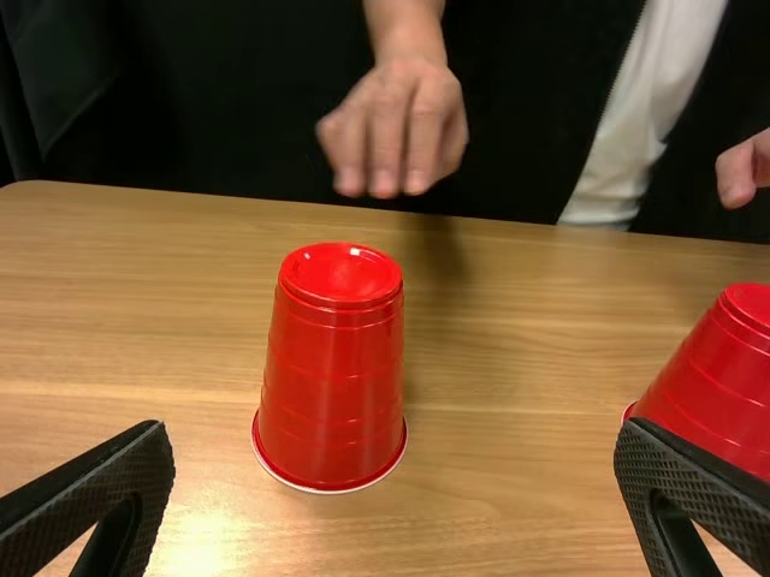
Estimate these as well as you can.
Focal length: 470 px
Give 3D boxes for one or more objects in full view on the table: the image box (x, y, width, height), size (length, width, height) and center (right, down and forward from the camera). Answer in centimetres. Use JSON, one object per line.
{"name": "red plastic cup", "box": [253, 243, 154, 250], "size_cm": [7.1, 6.9, 11.4], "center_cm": [-2.6, 4.7, 25.1]}

